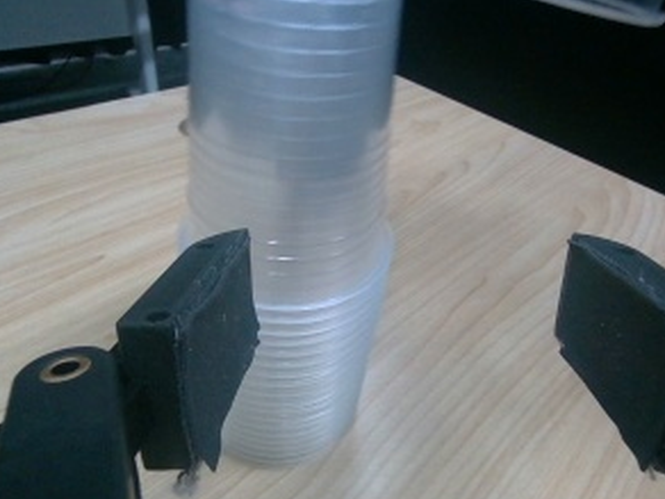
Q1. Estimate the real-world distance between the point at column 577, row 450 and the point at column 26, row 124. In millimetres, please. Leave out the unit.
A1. 433

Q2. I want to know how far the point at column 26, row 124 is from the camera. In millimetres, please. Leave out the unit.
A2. 395

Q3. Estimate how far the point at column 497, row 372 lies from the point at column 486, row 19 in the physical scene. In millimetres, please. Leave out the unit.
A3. 863

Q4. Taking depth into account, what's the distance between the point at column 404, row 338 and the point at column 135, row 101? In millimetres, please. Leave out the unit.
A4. 334

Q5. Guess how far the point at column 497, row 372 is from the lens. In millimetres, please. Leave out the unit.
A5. 244

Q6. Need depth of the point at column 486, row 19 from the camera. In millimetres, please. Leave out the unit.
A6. 918

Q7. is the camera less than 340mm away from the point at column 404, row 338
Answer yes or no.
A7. yes

